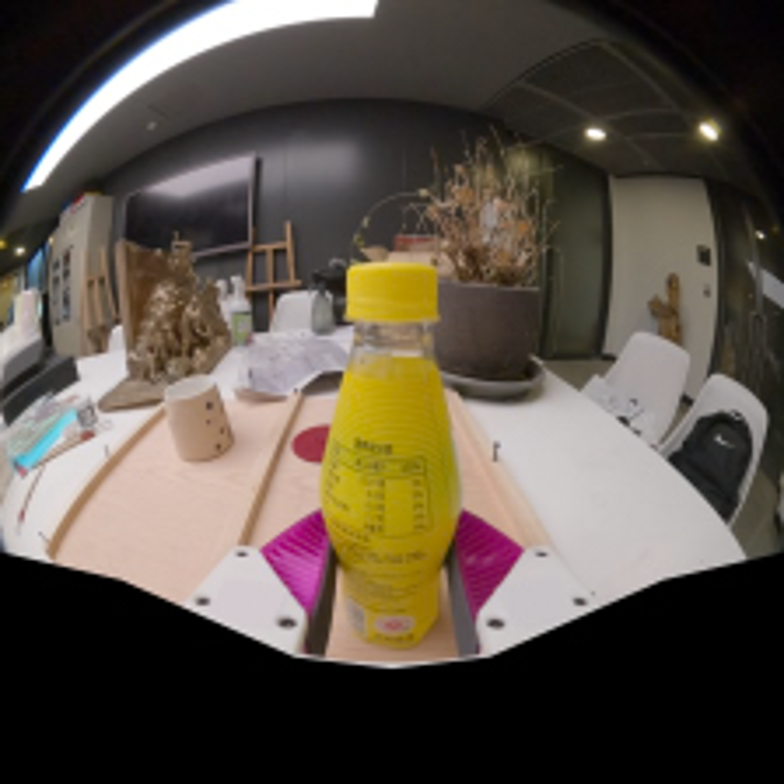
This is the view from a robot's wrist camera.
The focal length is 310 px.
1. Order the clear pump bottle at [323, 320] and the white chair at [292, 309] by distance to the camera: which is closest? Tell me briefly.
Should be the clear pump bottle.
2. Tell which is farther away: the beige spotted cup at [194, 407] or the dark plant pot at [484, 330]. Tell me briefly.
The dark plant pot.
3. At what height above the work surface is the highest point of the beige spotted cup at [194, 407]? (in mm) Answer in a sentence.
Its top is 91 millimeters up.
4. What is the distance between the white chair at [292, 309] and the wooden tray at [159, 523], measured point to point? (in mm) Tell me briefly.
Roughly 1772 millimeters in a straight line.
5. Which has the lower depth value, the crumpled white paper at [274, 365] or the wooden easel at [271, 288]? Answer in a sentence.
The crumpled white paper sits closer.
